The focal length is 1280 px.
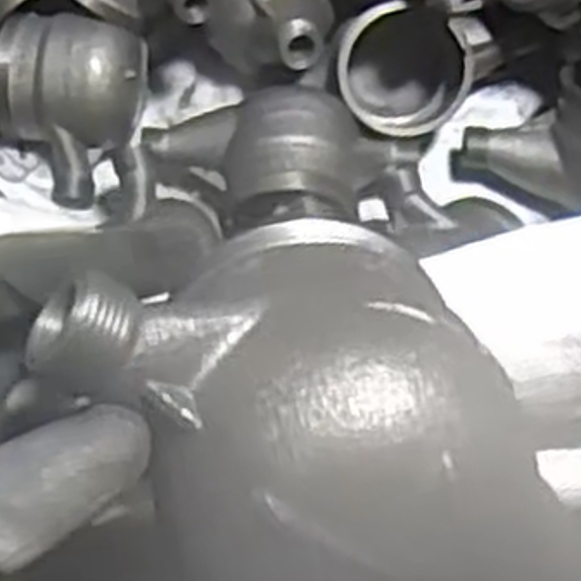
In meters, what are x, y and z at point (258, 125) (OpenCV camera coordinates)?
(-0.018, -0.092, 0.713)

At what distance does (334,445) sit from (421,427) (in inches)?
0.68

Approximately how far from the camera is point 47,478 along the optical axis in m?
0.252

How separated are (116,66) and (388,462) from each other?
0.514m

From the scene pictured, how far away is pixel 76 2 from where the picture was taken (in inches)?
28.85

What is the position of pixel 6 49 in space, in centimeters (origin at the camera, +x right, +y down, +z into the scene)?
(-16.5, -14.0, 72.9)

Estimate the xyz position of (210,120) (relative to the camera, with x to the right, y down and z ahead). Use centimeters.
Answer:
(-4.7, -9.9, 73.8)

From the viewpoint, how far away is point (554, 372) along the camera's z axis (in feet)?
1.497

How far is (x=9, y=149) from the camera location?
0.769m

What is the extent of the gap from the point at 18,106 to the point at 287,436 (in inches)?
20.81

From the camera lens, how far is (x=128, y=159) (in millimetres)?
704

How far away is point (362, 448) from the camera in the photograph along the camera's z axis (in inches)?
9.90

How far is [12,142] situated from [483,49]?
286 mm

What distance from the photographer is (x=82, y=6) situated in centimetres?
73.0

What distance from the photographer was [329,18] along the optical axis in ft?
2.461

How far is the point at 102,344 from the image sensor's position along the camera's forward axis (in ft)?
0.833

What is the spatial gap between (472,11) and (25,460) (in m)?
0.572

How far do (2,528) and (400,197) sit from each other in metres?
0.465
